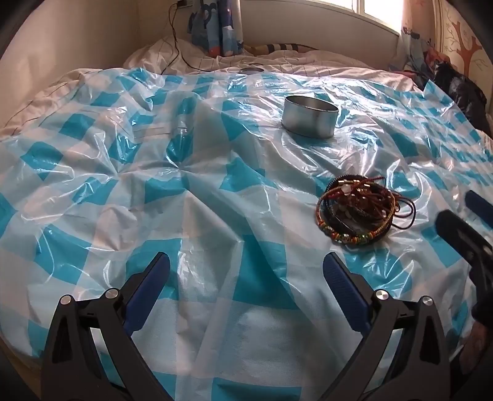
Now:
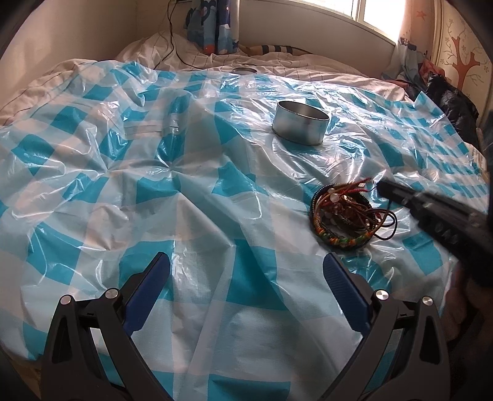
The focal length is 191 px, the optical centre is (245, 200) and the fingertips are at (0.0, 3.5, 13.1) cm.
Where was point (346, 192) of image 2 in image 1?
[360, 183]
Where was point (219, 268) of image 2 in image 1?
[226, 265]
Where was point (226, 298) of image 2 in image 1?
[232, 296]
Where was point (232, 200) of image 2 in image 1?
[240, 195]
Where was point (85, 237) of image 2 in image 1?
[93, 238]
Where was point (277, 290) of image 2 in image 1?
[287, 288]
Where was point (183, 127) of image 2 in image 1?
[191, 127]
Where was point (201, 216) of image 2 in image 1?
[208, 212]
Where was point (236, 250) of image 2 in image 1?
[244, 246]
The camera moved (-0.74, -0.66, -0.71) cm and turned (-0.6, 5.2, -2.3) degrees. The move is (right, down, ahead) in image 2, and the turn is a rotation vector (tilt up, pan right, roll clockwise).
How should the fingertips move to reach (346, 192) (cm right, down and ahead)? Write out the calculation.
Match in image 1: (360, 183)
Lens distortion: too large to triangulate
Estimated depth ≈ 19.1 cm
Right of the camera ≈ 11.3 cm
Down from the camera ≈ -1.0 cm
Offset = (right, down, depth) − fingertips = (11.3, -1.0, 19.1) − (0.0, 3.5, 13.1) = (11.3, -4.5, 6.0) cm
If I closed now, would that point be between the fingertips? no
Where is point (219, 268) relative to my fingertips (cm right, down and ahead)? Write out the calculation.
Match in image 1: (226, 265)
Lens distortion: small
Corrected for the turn = (226, 265) rotated by (0.6, -5.2, 2.3) degrees = (206, 262)
Parallax in x = 206 − 219 = -13 px
Pixels from centre = 206 − 245 = -39 px
Depth = (focal length × move right − pixels from centre × move ahead) / parallax = (191 × (-0.74) − (-39) × (-0.71)) / (-13) = (-141.34 − 27.69) / (-13) = -169.03 / (-13) = 13.0 cm
Right of the camera ≈ -1.8 cm
Down from the camera ≈ 4.9 cm
Offset = (right, down, depth) − fingertips = (-1.8, 4.9, 13.0) − (0.0, 3.5, 13.1) = (-1.8, 1.4, -0.1) cm
If I closed now, would that point be between the fingertips? maybe
